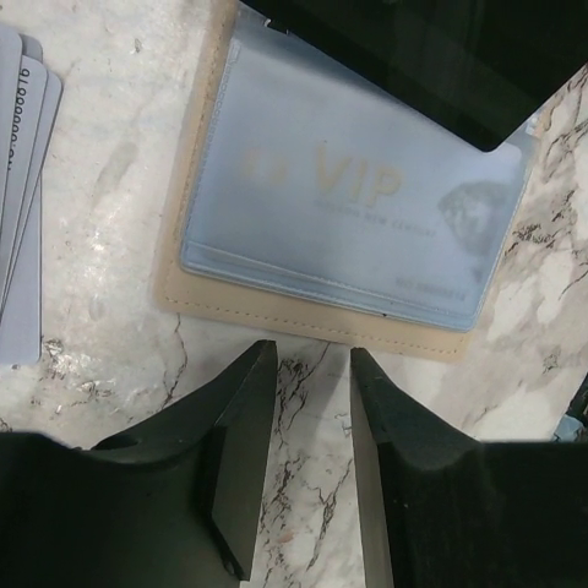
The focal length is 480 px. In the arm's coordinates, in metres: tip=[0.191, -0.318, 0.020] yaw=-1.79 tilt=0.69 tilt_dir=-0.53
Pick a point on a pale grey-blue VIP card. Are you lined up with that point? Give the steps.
Pale grey-blue VIP card: pixel (350, 208)
Spot straight below the gripper: (304, 353)
Error right in the picture ≈ 0.013 m
Error up in the picture ≈ 0.047 m
Picture right, in the arm's axes = (cos(yaw), sin(yaw)) = (cos(-1.79), sin(-1.79)) = (-0.217, -0.976)
Picture up, in the arm's axes = (-sin(yaw), cos(yaw)) = (0.976, -0.217)
Move = error right × picture right + error up × picture up = 0.013 × (-0.217, -0.976) + 0.047 × (0.976, -0.217) = (0.043, -0.023) m
New position = tip + move = (0.191, -0.318) + (0.043, -0.023) = (0.234, -0.341) m
Distance to move = √(0.043² + (-0.023)²) = 0.049 m
Lined up (within 0.02 m)? 0.049 ≥ 0.02, so no
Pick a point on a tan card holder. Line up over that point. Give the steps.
Tan card holder: pixel (301, 321)
Spot straight below the gripper: (304, 353)
Error right in the picture ≈ 0.000 m
Error up in the picture ≈ 0.011 m
Picture right, in the arm's axes = (cos(yaw), sin(yaw)) = (cos(-1.79), sin(-1.79)) = (-0.217, -0.976)
Picture up, in the arm's axes = (-sin(yaw), cos(yaw)) = (0.976, -0.217)
Move = error right × picture right + error up × picture up = 0.000 × (-0.217, -0.976) + 0.011 × (0.976, -0.217) = (0.011, -0.002) m
New position = tip + move = (0.191, -0.318) + (0.011, -0.002) = (0.202, -0.320) m
Distance to move = √(0.011² + (-0.002)²) = 0.011 m
Lined up before the move (within 0.02 m)? 0.011 < 0.02, so yes
